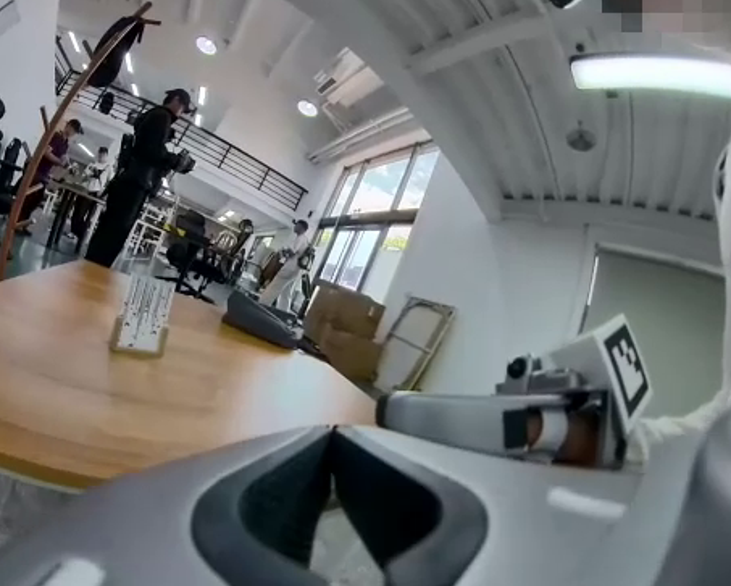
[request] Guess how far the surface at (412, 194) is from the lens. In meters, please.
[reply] Maybe 4.316 m.
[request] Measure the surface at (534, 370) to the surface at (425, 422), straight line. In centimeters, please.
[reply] My estimate is 11.2 cm.
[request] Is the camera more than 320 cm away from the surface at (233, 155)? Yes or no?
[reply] yes
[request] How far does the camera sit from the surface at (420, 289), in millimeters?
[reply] The depth is 3162 mm.
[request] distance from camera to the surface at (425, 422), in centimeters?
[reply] I'd estimate 11.6 cm.
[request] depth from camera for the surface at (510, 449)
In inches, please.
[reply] 4.1 in, roughly.
